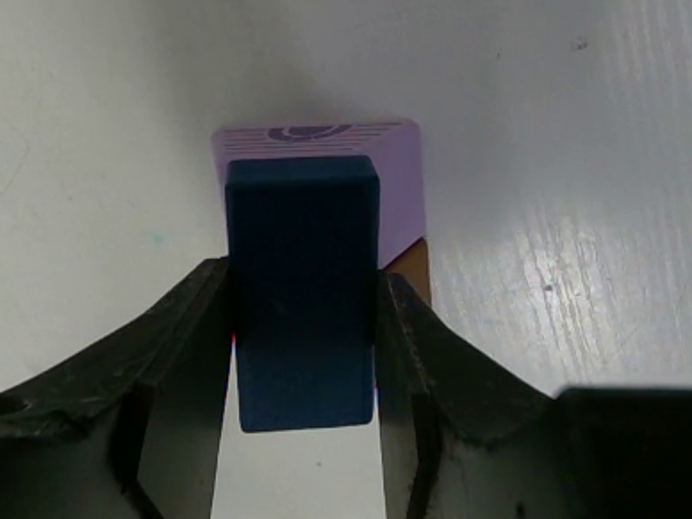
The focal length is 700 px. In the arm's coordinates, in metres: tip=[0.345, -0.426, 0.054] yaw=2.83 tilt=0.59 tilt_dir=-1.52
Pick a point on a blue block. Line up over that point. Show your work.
Blue block: at (302, 289)
Spot straight below the gripper: (303, 284)
Offset right in the image ≈ 0.002 m
Offset up in the image ≈ 0.003 m
Image right, in the arm's axes = (cos(yaw), sin(yaw)) = (cos(2.83), sin(2.83)) = (-0.952, 0.307)
Image up, in the arm's axes = (-sin(yaw), cos(yaw)) = (-0.307, -0.952)
Move = offset right × image right + offset up × image up = 0.002 × (-0.952, 0.307) + 0.003 × (-0.307, -0.952) = (-0.003, -0.002) m
Target = tip + move = (0.345, -0.426) + (-0.003, -0.002) = (0.342, -0.428) m
Distance to move = √((-0.003)² + (-0.002)²) = 0.004 m
Lined up already (within 0.02 m)? 0.004 < 0.02, so yes
